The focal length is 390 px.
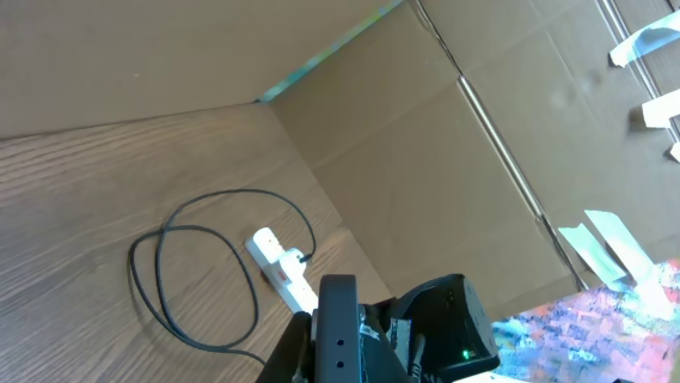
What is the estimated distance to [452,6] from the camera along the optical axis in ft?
2.807

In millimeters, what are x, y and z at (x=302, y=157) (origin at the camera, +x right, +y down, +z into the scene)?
(-100, -92, 1058)

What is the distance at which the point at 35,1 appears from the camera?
0.979 ft

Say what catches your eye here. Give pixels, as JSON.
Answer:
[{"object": "phone", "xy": [340, 330]}]

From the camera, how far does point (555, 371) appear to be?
1.041 metres

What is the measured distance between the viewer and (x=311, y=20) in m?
0.685

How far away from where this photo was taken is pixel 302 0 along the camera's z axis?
0.584 metres

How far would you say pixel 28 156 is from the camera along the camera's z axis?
0.449 m

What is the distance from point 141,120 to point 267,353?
0.422 meters

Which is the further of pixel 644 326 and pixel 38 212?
pixel 644 326

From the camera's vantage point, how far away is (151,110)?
61.8cm

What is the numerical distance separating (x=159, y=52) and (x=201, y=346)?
0.377 metres

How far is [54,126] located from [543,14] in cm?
90.4

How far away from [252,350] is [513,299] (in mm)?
719

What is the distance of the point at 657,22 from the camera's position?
2.516 ft

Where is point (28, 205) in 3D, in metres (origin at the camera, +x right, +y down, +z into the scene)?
(-0.341, 0.015, 0.422)

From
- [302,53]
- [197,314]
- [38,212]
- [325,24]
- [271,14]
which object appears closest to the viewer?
[38,212]

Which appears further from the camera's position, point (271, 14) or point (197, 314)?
point (271, 14)
